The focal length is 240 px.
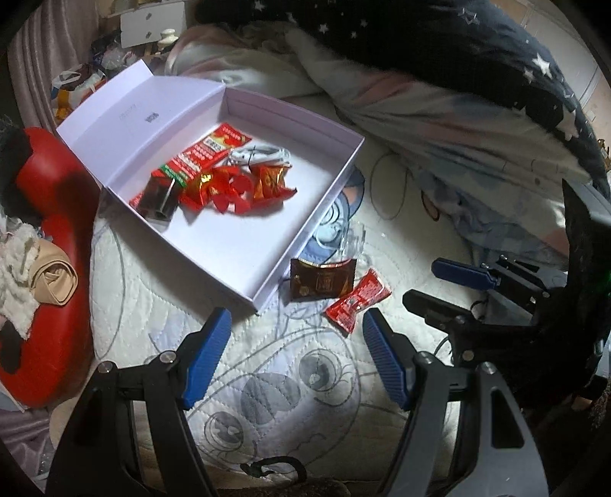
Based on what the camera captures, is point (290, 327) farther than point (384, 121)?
No

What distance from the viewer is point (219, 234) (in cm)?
24.7

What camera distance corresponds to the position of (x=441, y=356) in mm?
224

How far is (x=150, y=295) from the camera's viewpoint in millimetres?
208

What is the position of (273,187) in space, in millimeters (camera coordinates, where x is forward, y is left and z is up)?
(245, 26, 64)

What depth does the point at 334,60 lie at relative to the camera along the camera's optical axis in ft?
0.916

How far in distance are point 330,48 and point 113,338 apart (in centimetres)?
49.2

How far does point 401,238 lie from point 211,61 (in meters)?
0.400

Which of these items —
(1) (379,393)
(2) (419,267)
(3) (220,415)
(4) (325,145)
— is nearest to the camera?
(3) (220,415)

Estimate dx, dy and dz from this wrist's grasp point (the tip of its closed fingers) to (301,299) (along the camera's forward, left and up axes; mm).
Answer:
(104, -3, -18)

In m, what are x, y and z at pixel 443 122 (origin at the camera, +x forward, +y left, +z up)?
(0.236, -0.191, 0.165)

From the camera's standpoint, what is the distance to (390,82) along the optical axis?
0.811 ft

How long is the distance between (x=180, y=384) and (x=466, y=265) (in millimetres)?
205

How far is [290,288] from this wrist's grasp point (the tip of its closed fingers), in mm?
97

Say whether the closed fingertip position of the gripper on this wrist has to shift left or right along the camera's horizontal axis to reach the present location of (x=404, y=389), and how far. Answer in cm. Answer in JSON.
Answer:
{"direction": "right", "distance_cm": 3.4}

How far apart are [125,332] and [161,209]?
0.454 ft

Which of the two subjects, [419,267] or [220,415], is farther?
[419,267]

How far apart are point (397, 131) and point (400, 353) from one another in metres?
0.324

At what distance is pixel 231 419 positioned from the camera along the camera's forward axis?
17.0 cm

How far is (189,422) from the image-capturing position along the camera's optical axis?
0.160m

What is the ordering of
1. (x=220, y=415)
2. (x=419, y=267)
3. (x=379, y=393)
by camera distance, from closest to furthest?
1. (x=220, y=415)
2. (x=379, y=393)
3. (x=419, y=267)

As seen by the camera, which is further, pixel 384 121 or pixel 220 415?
pixel 384 121

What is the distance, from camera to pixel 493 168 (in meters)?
0.210

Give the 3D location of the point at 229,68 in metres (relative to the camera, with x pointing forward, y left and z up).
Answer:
(0.283, 0.110, 0.284)

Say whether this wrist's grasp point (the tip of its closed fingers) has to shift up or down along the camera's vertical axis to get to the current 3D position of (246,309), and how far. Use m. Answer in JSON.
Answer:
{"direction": "down", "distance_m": 0.027}

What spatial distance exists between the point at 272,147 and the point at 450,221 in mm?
280

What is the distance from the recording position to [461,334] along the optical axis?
105 millimetres
